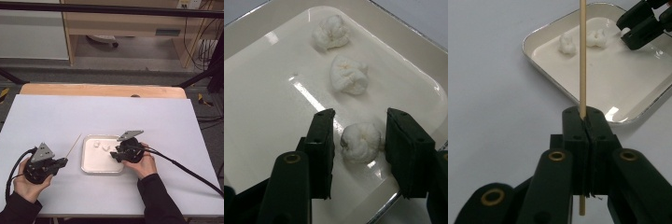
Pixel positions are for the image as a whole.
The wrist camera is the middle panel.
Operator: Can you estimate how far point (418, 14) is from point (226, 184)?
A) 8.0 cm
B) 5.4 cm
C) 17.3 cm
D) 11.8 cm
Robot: C
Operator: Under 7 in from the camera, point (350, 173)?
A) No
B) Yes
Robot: B
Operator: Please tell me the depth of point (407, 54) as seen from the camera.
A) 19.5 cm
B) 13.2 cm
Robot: B
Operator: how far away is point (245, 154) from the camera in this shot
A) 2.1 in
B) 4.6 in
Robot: B
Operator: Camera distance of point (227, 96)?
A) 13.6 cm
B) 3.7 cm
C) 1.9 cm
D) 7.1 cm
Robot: A
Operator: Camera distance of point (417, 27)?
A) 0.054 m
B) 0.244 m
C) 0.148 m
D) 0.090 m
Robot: C
